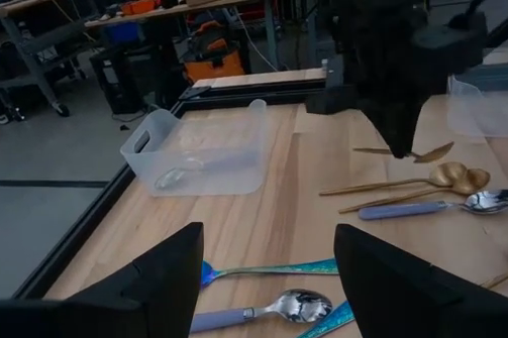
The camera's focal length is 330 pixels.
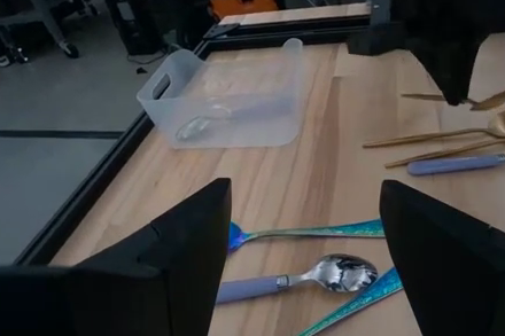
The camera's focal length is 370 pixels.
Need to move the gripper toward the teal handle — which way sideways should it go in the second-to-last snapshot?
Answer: Right
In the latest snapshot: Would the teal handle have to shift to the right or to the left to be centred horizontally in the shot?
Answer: Left
